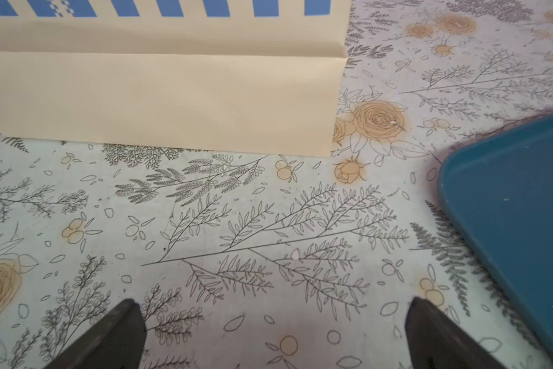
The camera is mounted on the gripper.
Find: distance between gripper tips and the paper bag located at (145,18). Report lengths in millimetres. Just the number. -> 141
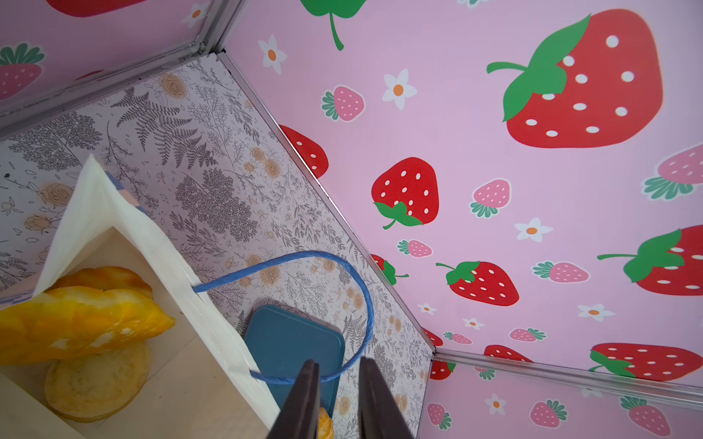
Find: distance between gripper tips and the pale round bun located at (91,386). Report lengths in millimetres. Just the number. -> 339
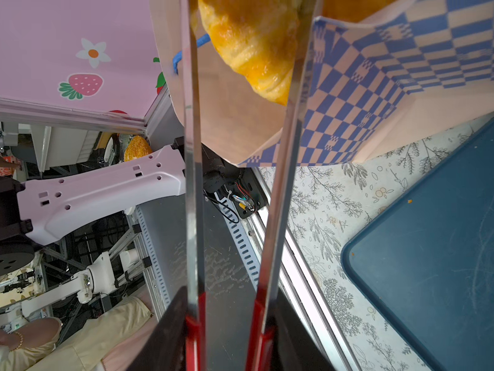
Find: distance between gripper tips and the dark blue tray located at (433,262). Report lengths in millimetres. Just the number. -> 308
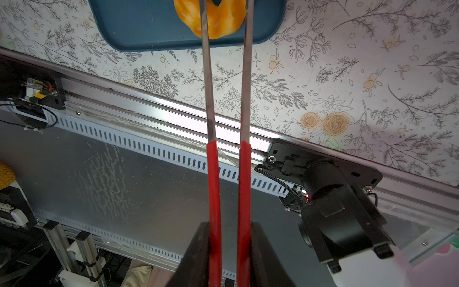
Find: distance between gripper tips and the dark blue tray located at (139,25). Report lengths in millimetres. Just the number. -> 290
